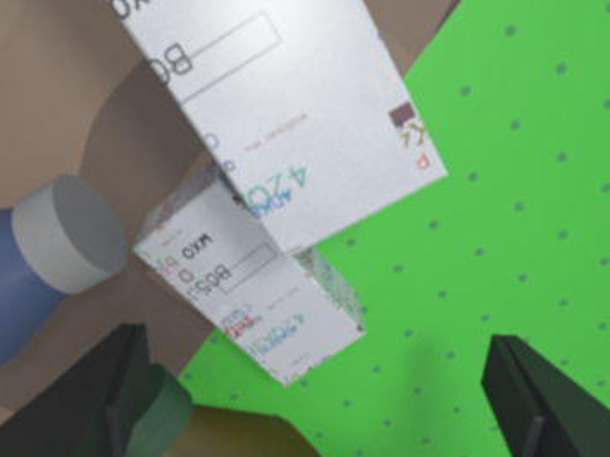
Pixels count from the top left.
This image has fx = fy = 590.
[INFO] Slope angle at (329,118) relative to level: 0°
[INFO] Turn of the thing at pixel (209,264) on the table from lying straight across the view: 51°
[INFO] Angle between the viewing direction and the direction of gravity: 27°
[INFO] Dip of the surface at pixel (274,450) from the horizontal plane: 86°
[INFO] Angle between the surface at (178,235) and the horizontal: 0°
